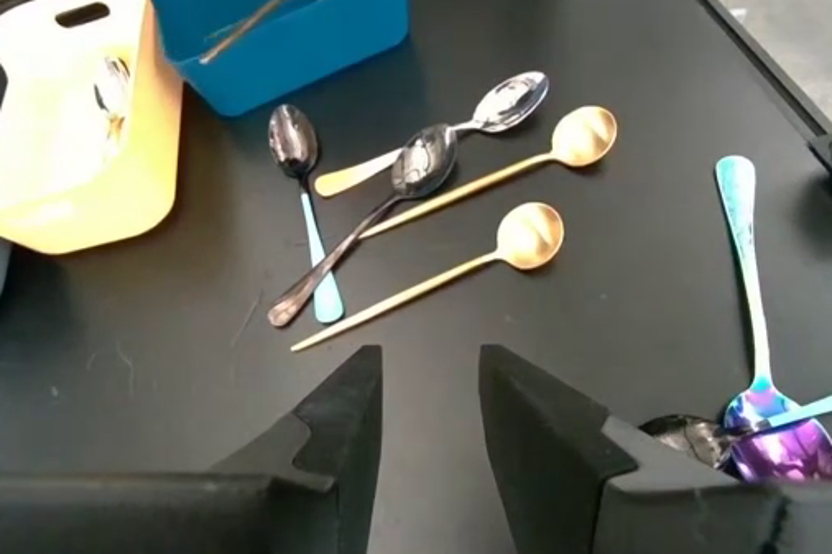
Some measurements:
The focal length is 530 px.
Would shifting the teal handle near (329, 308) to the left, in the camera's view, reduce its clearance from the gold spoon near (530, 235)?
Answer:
no
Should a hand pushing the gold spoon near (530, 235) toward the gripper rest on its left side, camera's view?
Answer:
no
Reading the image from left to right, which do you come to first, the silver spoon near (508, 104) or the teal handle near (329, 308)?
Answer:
the teal handle
